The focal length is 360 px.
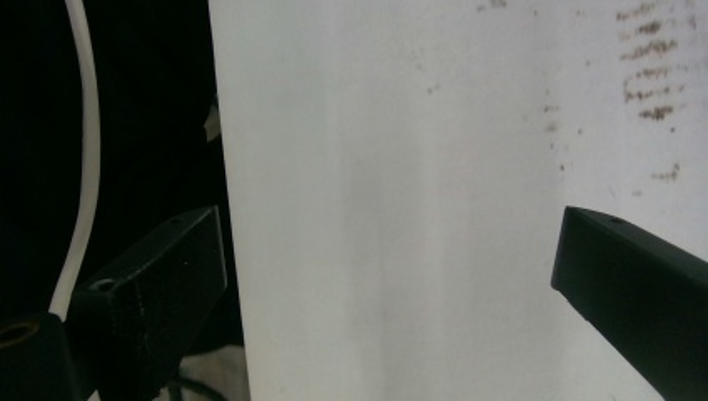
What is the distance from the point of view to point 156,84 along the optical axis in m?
0.331

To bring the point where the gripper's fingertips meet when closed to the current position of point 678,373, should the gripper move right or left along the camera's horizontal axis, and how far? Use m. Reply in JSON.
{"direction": "right", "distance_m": 0.050}

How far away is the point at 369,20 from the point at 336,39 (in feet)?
0.069

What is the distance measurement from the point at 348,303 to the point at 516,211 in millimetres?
106

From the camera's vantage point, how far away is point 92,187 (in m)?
0.299

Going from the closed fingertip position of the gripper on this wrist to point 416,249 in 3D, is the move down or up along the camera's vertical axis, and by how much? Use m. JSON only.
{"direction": "down", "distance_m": 0.021}

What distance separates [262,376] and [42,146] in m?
0.244

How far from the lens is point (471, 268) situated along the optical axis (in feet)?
0.654

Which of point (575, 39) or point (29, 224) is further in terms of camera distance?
point (29, 224)

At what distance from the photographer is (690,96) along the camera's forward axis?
189 millimetres

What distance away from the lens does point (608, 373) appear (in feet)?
0.641

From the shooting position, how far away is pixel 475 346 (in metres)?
0.200

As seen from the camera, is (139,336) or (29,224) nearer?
(139,336)

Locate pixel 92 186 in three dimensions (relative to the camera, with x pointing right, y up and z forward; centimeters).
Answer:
(-21.6, 1.1, 29.9)

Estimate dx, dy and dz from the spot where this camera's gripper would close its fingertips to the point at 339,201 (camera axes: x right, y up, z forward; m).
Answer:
(-0.016, 0.006, 0.092)

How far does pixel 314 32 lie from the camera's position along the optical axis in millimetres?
204

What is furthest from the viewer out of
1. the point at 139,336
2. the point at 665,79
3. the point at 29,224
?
the point at 29,224

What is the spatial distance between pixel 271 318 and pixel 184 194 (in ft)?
0.582

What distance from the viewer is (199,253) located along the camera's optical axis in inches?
3.23

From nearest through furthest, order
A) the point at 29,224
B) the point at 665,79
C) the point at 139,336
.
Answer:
the point at 139,336 < the point at 665,79 < the point at 29,224

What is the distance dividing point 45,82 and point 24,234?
0.391 feet

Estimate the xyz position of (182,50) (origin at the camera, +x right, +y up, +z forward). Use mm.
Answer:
(-165, 144, 349)

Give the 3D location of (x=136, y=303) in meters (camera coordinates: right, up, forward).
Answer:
(-0.037, -0.018, 0.062)

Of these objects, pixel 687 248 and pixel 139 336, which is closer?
pixel 139 336

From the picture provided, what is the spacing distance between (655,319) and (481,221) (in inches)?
5.13

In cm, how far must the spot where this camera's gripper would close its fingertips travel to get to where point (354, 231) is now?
9.2

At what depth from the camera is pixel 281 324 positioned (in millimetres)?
207
